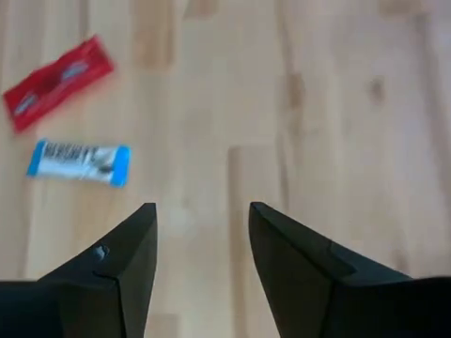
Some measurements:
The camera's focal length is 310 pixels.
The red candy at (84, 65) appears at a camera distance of 288 mm.
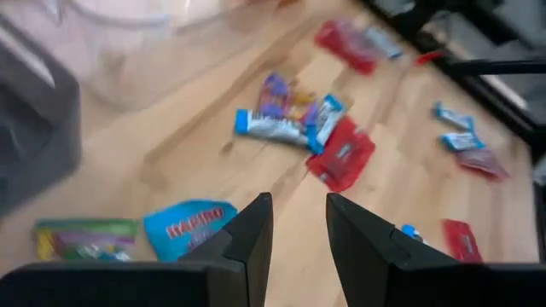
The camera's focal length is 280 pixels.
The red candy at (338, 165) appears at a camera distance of 328 mm.
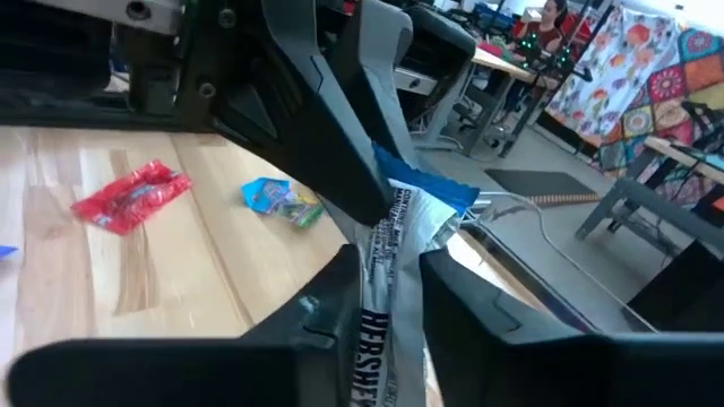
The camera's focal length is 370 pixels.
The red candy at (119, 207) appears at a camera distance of 351 mm.
